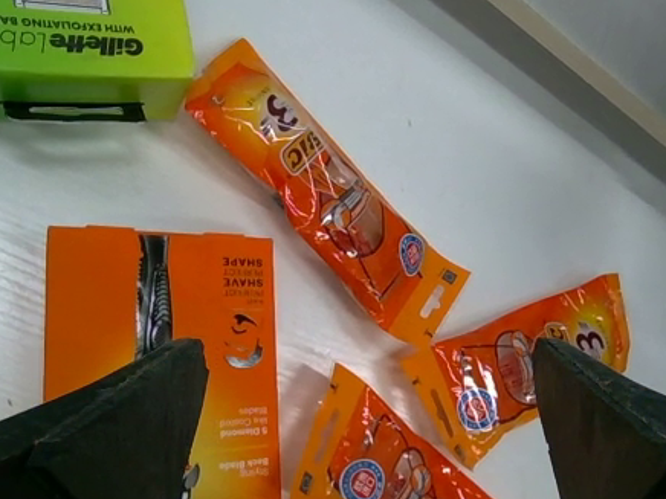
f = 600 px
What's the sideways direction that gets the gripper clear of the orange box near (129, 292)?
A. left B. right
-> B
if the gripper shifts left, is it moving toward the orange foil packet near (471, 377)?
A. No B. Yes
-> A
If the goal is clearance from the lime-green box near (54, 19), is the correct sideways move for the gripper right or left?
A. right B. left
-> A
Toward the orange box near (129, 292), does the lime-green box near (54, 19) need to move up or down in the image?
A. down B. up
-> A
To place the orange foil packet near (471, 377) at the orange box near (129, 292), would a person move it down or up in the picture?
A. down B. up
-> B
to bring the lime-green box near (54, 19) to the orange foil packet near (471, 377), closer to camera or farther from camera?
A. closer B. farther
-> B
